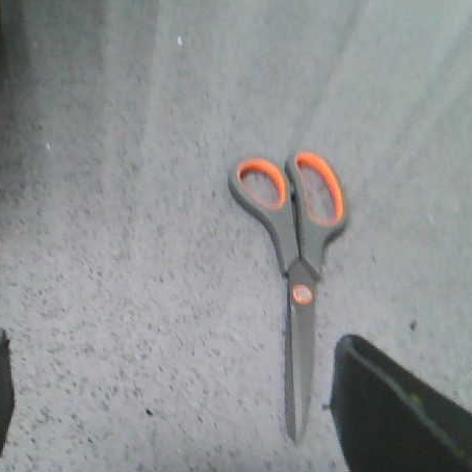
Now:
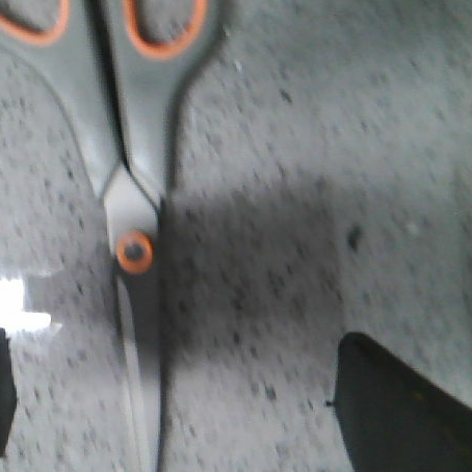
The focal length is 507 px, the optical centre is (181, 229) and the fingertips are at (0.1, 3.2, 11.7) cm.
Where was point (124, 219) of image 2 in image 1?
[298, 279]
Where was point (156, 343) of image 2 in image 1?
[309, 345]
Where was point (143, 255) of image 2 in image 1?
[307, 295]
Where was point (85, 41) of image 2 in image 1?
[289, 211]
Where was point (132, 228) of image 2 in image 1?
[301, 283]
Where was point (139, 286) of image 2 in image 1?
[303, 310]
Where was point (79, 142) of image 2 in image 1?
[281, 248]
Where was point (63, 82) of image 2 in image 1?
[278, 223]
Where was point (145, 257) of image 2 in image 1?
[307, 296]
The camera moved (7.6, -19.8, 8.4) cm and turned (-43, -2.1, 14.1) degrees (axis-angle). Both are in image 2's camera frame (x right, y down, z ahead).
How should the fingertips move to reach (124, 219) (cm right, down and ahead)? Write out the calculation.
In image 1: (298, 279)
Lens distortion: small
With the camera's turn undone = (298, 279) rotated by (43, 2.1, -14.1) degrees = (308, -204)
Disparity in y = -204 − 219 = -423 px
Pixels from centre = -204 − 229 = -433 px
Depth = (focal length × move down − pixels from centre × move ahead) ÷ disparity = (507 × (-19.8) − (-433) × 8.4) ÷ (-423) = (-10038.6 − (-3637.2)) ÷ (-423) = -6401.4 ÷ (-423) = 15.1 cm
Right of the camera = (x − centre x) × depth ÷ focal length = (124 − 181) × 15.1 ÷ 507 = -1.7 cm
Down from the camera = (y − centre y) × depth ÷ focal length = (219 − 229) × 15.1 ÷ 507 = -0.3 cm
From the fingertips = (right, down, depth) − fingertips = (-1.7, -0.3, 15.1) − (0.1, 3.2, 11.7) = (-1.8, -3.5, 3.4) cm
Is that point where the fingertips would close? no
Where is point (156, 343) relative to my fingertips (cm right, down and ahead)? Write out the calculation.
In image 1: (309, 345)
Lens distortion: small
With the camera's turn undone = (309, 345) rotated by (43, 2.1, -14.1) degrees = (326, -109)
Disparity in y = -109 − 343 = -452 px
Pixels from centre = -109 − 229 = -338 px
Depth = (focal length × move down − pixels from centre × move ahead) ÷ disparity = (507 × (-19.8) − (-338) × 8.4) ÷ (-452) = (-10038.6 − (-2839.2)) ÷ (-452) = -7199.4 ÷ (-452) = 15.9 cm
Right of the camera = (x − centre x) × depth ÷ focal length = (156 − 181) × 15.9 ÷ 507 = -0.8 cm
Down from the camera = (y − centre y) × depth ÷ focal length = (343 − 229) × 15.9 ÷ 507 = 3.6 cm
From the fingertips = (right, down, depth) − fingertips = (-0.8, 3.6, 15.9) − (0.1, 3.2, 11.7) = (-0.9, 0.4, 4.2) cm
Is that point where the fingertips would close? no
